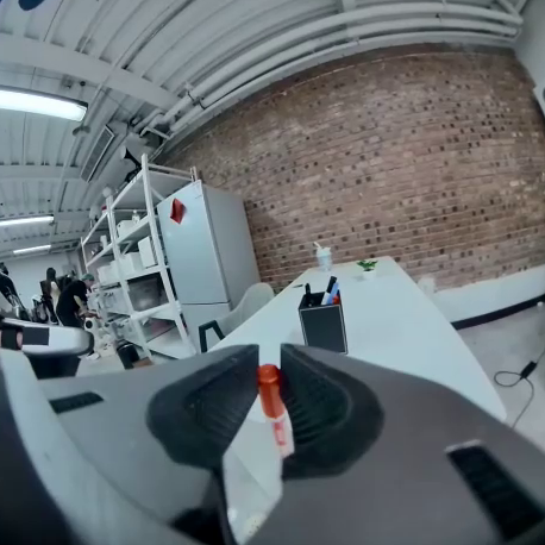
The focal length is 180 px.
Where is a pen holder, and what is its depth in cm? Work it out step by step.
Pixel: (324, 330)
Edges: (301, 326), (343, 322)
Apparent size = √((343 - 301)² + (326 - 322)²) = 42 px
Actual size ≈ 8.5 cm
Distance from the camera = focal length · actual size / apparent size = 180 · 8.5 / 42 = 36.4 cm
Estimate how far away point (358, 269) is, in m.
1.004
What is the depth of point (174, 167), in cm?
201.8
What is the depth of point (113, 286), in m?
1.929
